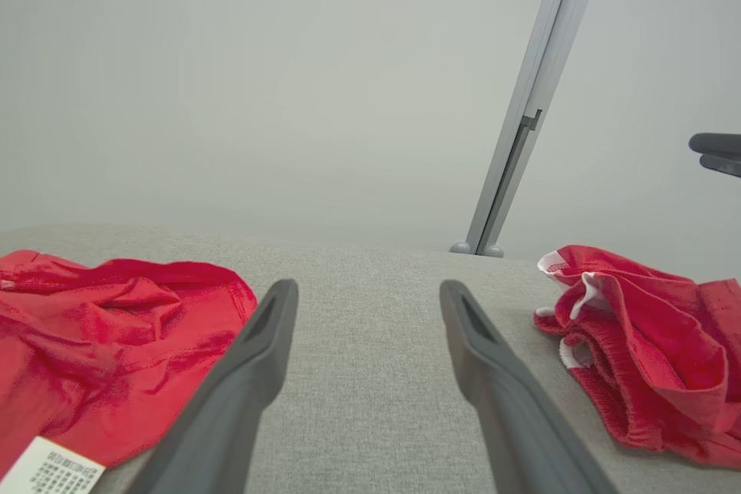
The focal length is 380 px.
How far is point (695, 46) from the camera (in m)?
0.595
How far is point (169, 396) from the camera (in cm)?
20.4
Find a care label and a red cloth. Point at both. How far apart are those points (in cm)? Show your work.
Care label: pixel (47, 482), depth ≈ 15.2 cm
Red cloth: pixel (699, 388), depth ≈ 20.6 cm
Offset in the image plane ≈ 32.1 cm
Depth offset = 20.6 - 15.2 = 5.4 cm
Total distance = √(offset in the image plane² + depth offset²) = √(32.1² + 5.4²) = 32.6 cm
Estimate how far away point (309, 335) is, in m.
0.272
